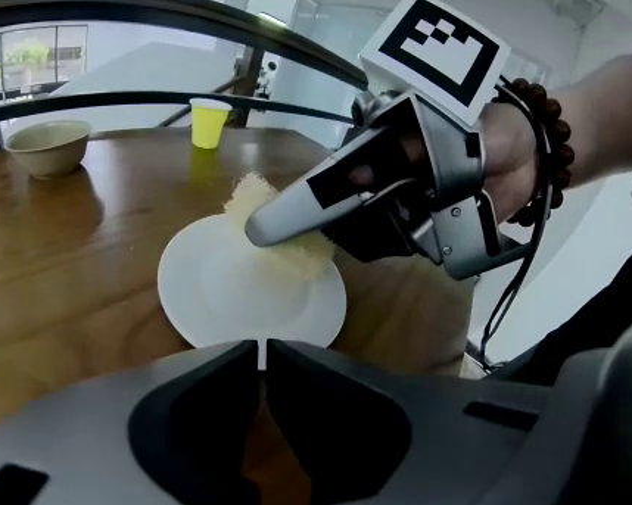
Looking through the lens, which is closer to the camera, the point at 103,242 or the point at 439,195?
the point at 439,195

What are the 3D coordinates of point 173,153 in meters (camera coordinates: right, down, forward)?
(-0.219, -0.156, 0.280)

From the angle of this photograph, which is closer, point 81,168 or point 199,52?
point 81,168

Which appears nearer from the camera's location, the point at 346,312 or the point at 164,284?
the point at 164,284

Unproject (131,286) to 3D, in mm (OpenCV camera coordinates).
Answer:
(-131, 28, 126)

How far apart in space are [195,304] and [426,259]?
31.3 cm

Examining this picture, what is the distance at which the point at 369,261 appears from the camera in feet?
0.647

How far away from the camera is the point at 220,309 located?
0.478 feet

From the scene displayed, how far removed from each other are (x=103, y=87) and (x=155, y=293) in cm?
197.3

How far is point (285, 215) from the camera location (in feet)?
0.432

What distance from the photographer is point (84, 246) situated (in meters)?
0.123

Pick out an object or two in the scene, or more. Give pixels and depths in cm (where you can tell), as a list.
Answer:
- plate [227, 287]: 16.1 cm
- sponge [260, 200]

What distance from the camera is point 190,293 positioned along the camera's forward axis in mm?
140

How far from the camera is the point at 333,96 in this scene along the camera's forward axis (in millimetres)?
3194

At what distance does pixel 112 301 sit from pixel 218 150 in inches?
12.59

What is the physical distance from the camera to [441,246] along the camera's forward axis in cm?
13.3

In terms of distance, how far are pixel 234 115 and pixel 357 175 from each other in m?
2.377

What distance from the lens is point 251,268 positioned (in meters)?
0.185
